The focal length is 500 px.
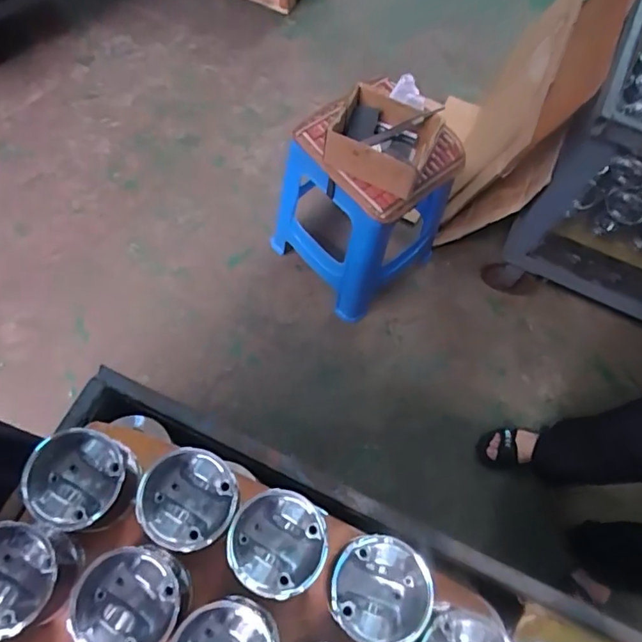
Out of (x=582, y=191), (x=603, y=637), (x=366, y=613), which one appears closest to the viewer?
(x=366, y=613)

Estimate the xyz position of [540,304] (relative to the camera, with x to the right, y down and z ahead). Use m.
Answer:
(0.626, -0.049, 1.430)

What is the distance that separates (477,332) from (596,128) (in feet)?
2.10

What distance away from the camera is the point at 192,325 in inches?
53.85

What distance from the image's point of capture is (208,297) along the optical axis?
1.40 m

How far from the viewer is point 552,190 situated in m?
1.08

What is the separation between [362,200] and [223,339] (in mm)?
576

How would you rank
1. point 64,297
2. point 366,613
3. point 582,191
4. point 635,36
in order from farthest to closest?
point 64,297 → point 582,191 → point 635,36 → point 366,613

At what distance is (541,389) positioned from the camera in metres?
1.30

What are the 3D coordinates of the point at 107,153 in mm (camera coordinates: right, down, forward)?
(-657, -516, 1533)

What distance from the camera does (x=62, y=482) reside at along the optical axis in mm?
522

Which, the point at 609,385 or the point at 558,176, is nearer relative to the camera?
the point at 558,176

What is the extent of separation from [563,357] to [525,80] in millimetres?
808

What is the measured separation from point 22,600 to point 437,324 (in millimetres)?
1139

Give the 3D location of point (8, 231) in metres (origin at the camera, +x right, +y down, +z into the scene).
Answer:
(-0.879, -0.251, 1.405)

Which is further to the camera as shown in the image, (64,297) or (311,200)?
(311,200)

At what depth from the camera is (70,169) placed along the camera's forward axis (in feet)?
4.92

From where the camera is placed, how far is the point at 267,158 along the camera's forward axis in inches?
62.74

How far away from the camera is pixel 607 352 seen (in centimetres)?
136.8

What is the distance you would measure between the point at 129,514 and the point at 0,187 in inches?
50.99

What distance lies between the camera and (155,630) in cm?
47.9

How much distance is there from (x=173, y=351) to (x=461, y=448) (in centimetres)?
78.9

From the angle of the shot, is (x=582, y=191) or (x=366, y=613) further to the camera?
(x=582, y=191)
